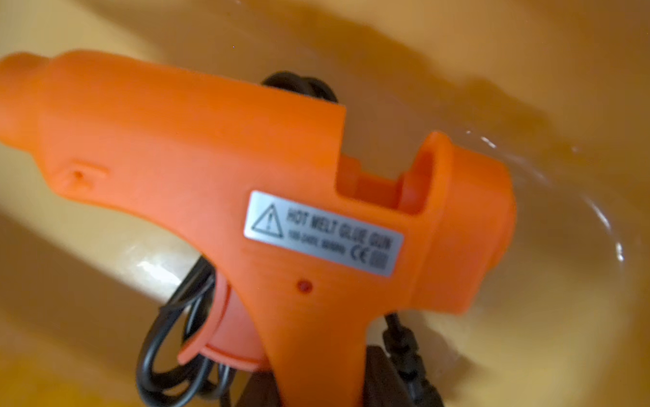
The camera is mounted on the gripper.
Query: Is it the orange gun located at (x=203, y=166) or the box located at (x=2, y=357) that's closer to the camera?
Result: The orange gun.
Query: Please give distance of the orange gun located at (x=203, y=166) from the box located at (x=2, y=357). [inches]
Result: 4.4 in.
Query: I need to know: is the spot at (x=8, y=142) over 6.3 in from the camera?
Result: No.
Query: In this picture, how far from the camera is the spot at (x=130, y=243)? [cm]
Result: 11.1 cm.
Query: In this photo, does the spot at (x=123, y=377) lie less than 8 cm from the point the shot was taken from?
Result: No.
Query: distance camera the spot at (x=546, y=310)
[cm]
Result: 11.6 cm.
